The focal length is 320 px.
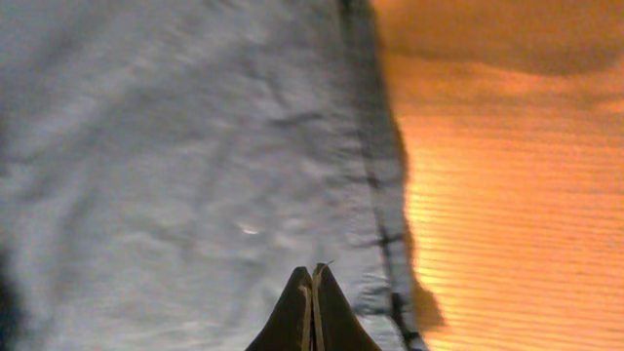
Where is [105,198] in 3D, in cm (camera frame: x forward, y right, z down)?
(18.5, -12.0, 1.4)

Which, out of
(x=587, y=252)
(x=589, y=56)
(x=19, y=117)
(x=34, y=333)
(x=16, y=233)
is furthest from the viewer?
(x=34, y=333)

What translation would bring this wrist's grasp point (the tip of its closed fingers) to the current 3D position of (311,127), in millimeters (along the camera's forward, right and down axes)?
(59, 1, -58)

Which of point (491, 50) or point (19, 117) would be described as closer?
point (491, 50)

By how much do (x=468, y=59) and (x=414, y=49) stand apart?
23mm

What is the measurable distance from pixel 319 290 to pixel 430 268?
4.40 inches

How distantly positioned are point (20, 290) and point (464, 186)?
0.29 metres

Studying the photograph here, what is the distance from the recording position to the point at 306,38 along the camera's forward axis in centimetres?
14.2

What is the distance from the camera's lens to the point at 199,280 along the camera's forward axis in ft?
0.64

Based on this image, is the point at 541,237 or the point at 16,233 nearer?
the point at 541,237

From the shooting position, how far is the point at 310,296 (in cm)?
7.5

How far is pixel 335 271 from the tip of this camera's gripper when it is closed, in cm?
8.4

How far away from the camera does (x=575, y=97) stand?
133mm

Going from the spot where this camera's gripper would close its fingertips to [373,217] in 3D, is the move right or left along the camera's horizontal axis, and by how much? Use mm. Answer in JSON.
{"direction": "right", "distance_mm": 34}

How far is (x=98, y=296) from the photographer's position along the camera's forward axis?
211 mm

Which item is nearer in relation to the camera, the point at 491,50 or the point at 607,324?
the point at 491,50

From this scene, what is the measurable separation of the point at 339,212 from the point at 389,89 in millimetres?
66

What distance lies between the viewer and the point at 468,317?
0.17 m

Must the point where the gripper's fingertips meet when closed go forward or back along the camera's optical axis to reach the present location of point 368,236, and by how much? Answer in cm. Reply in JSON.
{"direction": "forward", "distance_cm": 7.3}

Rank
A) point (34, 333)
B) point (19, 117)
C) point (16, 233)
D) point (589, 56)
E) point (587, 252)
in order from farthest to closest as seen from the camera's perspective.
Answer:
1. point (34, 333)
2. point (16, 233)
3. point (19, 117)
4. point (587, 252)
5. point (589, 56)

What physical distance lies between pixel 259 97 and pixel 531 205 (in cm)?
14.0

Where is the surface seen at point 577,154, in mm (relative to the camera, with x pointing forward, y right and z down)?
(140, 120, -9)

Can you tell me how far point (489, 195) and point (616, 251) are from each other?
0.07 metres

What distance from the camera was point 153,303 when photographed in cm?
20.6

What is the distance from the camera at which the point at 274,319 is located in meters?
0.07

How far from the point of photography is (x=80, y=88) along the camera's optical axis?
0.541ft

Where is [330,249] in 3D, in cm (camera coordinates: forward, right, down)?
(17.2, 1.1, 4.1)
